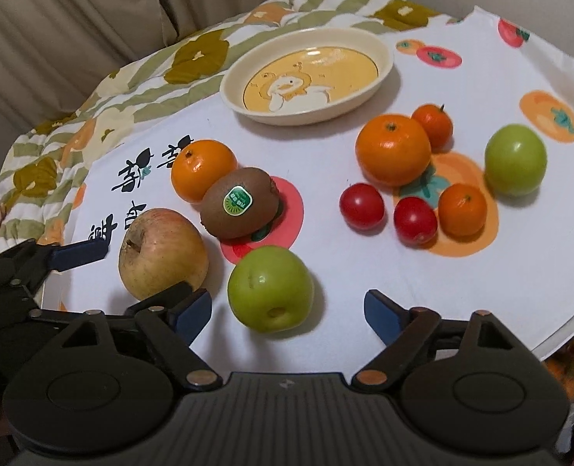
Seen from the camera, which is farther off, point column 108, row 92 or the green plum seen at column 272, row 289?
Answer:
Point column 108, row 92.
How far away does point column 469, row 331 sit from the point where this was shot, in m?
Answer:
About 0.072 meters.
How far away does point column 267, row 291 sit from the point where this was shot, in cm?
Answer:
About 16.2 centimeters.
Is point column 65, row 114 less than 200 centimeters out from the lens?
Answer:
Yep.
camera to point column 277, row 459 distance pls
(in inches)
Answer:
About 1.4 inches.
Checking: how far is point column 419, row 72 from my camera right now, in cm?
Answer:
About 27.5 centimeters.
